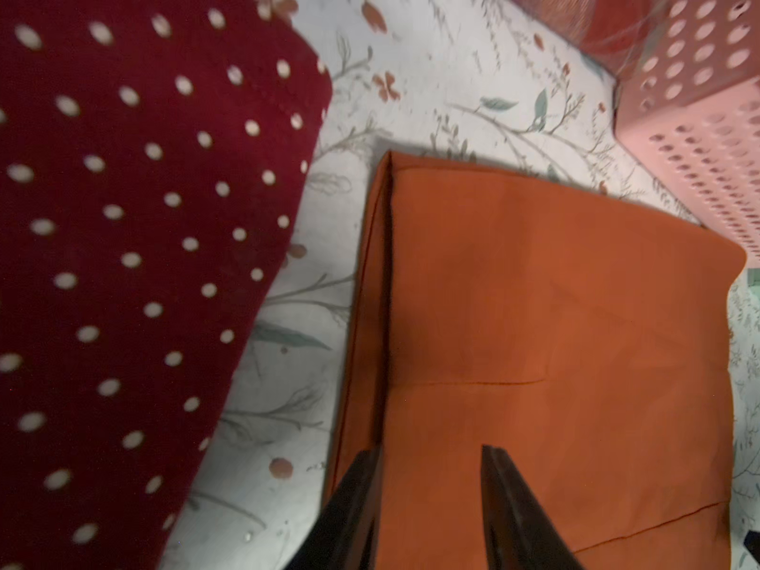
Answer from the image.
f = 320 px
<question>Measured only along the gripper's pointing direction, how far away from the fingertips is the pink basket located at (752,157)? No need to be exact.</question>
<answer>The along-axis distance from the fingertips to the pink basket located at (752,157) works out to 6in.</answer>
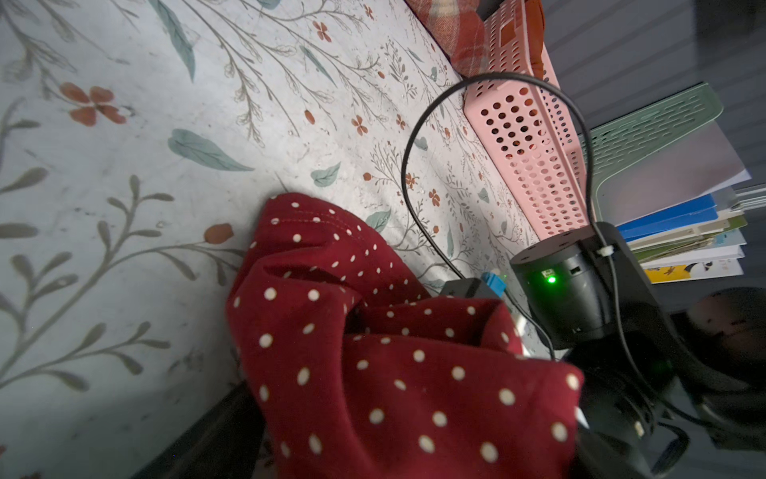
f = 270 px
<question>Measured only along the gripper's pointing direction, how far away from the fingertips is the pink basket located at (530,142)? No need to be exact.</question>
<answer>The along-axis distance from the fingertips to the pink basket located at (530,142) works out to 12in.</answer>
